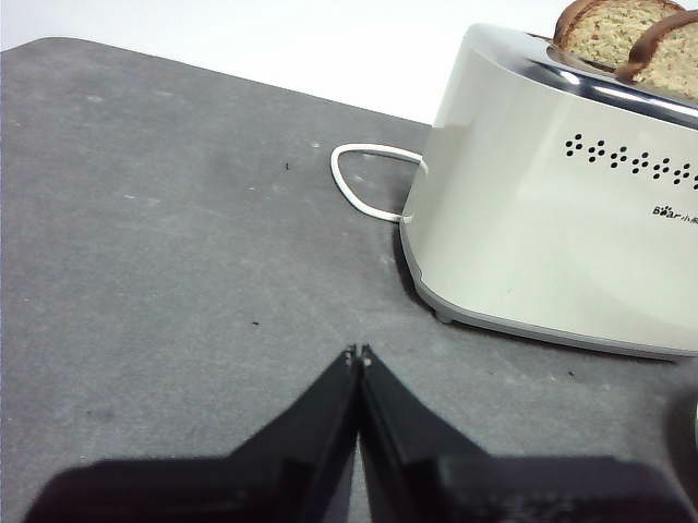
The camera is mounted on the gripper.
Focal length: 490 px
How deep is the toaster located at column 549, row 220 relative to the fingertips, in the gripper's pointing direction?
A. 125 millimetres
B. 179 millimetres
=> B
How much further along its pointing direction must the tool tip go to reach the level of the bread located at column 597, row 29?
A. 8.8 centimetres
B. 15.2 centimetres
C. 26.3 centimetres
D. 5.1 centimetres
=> C
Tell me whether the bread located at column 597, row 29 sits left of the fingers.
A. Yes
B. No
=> B
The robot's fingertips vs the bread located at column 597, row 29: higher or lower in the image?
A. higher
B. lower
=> B
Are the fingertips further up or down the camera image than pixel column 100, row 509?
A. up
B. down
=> A
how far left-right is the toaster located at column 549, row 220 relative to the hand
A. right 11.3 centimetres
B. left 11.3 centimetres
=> A
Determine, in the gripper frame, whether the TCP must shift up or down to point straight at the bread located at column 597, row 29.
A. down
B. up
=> B
